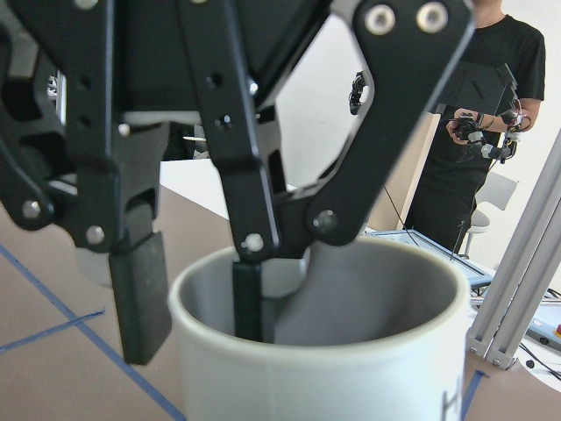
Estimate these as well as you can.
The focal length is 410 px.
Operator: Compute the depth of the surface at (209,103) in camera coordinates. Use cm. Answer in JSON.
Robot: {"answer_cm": 9.8}
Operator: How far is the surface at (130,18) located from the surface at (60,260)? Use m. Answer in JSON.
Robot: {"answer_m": 0.584}
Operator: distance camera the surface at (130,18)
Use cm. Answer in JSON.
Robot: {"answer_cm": 9.8}
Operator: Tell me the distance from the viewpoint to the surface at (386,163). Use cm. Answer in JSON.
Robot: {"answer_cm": 9.6}
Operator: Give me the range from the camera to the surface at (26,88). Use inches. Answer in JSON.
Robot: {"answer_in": 4.6}
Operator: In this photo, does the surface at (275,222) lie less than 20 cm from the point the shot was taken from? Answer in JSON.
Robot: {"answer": true}
